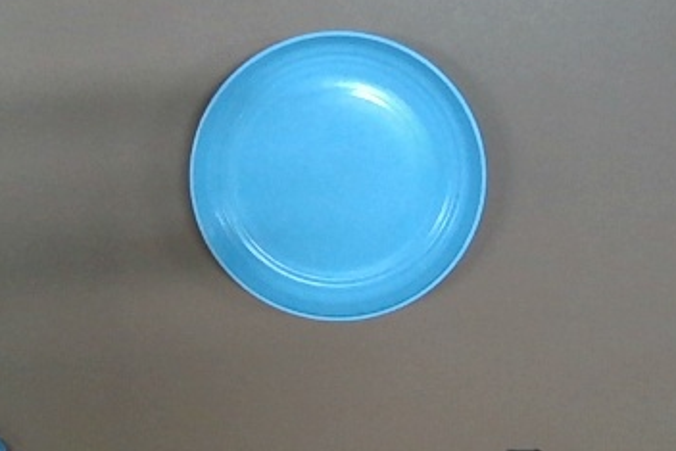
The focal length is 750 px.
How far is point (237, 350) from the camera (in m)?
0.547
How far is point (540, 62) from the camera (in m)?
0.501
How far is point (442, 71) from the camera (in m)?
0.503
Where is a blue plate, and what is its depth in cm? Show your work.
Pixel: (340, 171)
Endpoints: (191, 176), (484, 176)
Size in pixels = 484 - 191 = 293 px
True size ~ 19.6 cm
Distance = focal length * true size / size in pixels = 750 * 19.6 / 293 = 50.2 cm
